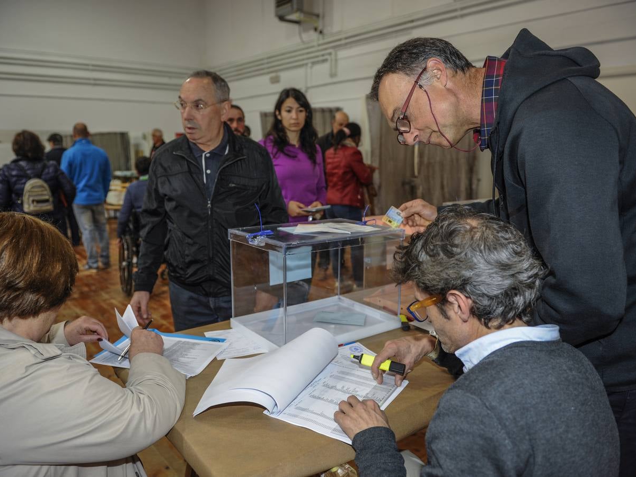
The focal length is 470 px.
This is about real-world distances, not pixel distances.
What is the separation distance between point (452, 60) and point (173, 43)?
34.6 feet

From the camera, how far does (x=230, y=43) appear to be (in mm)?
10003

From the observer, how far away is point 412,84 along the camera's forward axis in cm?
129

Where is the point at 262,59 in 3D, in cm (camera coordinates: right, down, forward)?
(-108, -346, 908)

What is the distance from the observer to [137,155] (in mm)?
10271

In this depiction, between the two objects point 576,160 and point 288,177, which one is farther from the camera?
point 288,177

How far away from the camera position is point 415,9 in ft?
20.2

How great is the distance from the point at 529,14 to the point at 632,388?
4.83 meters

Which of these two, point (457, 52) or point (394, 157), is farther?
point (394, 157)

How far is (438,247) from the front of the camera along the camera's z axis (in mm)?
987

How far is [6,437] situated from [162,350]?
507 millimetres

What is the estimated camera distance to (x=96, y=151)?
6240 millimetres

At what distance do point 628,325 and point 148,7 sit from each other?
11100 mm

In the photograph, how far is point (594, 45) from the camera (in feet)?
14.7

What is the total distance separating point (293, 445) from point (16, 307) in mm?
671

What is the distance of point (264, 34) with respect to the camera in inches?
356

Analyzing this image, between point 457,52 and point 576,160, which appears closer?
point 576,160

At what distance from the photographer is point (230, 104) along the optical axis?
2495mm

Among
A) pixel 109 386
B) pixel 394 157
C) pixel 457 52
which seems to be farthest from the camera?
pixel 394 157

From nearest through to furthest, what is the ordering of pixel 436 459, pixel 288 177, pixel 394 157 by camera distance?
pixel 436 459 → pixel 288 177 → pixel 394 157

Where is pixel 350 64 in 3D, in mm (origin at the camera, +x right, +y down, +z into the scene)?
(489, -2665, 7257)

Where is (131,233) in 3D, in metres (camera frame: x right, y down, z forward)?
(-2.07, -0.06, 5.17)

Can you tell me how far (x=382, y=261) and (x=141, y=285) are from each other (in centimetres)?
110
